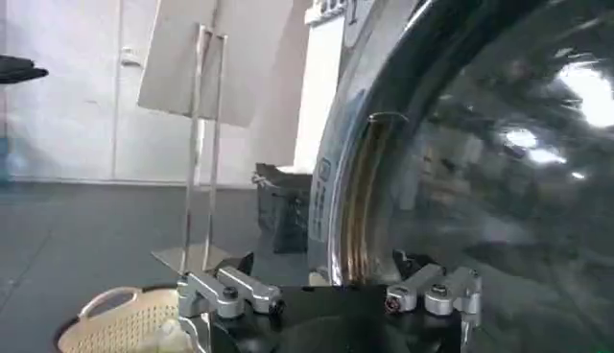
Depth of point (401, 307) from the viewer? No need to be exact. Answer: About 131mm.
